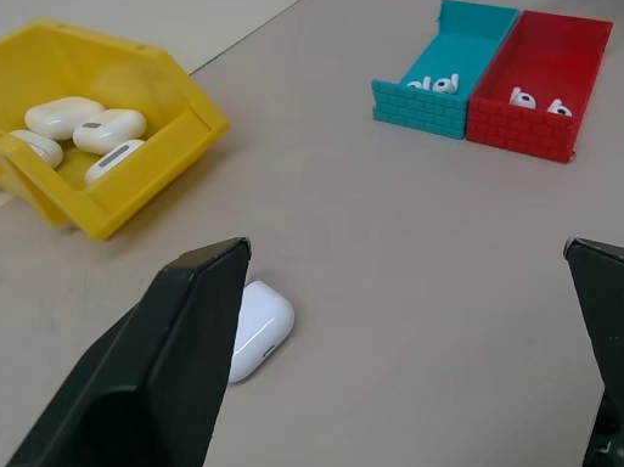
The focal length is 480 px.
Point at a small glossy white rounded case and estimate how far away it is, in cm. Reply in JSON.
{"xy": [266, 315], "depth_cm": 23.3}
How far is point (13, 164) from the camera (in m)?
0.249
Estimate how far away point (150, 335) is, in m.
0.064
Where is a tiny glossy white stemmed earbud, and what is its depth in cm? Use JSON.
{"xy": [517, 93], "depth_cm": 34.6}
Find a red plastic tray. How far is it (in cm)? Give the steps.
Pixel: (550, 56)
Edge pixels: (489, 66), (588, 96)
Size in pixels = √((588 - 489)² + (96 - 66)²) = 103 px
Physical size ≈ 7.7 cm
Depth = focal length · physical size / size in pixels = 480 · 7.7 / 103 = 35.9 cm
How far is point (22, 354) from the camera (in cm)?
24.5
